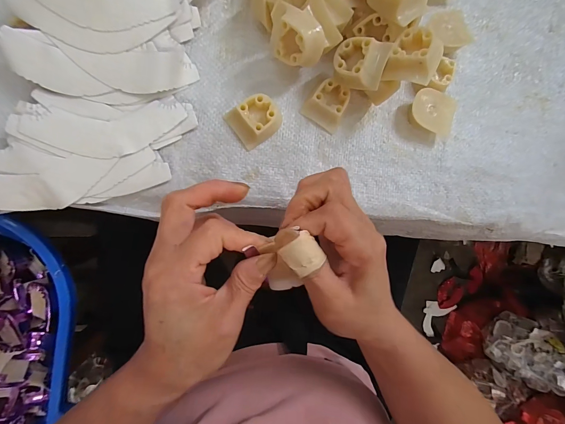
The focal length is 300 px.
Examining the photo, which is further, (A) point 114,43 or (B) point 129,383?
(A) point 114,43

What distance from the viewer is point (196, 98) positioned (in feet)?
0.856

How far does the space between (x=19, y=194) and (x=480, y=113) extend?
0.428 meters

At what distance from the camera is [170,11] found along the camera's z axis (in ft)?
0.769

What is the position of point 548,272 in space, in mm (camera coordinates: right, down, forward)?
(876, 199, 976)

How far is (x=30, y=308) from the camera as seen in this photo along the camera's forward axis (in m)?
0.367

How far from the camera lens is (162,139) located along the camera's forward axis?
249mm

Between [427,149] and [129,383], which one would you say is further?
[427,149]

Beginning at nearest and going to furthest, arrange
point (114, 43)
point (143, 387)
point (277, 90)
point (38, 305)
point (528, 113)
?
point (143, 387) < point (114, 43) < point (277, 90) < point (528, 113) < point (38, 305)

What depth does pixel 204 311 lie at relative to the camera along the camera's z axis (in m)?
0.170

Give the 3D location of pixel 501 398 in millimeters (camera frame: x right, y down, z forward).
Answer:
(653, 555, 883)

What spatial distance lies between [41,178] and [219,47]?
7.17 inches

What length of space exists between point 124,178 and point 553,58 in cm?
45.3

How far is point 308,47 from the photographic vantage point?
23.1 centimetres

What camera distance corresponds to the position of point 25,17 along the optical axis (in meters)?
0.211

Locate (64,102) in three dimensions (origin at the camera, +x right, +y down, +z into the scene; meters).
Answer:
(-0.171, -0.086, 0.232)

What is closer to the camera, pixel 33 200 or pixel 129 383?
pixel 129 383

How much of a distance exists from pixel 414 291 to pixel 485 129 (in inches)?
35.38

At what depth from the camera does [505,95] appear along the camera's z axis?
31.2 cm

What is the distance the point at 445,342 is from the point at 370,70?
114.0cm

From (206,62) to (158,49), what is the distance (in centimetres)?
4.1

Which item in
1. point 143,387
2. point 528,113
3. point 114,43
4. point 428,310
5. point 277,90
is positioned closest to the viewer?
point 143,387

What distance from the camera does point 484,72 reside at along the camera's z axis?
30.8cm
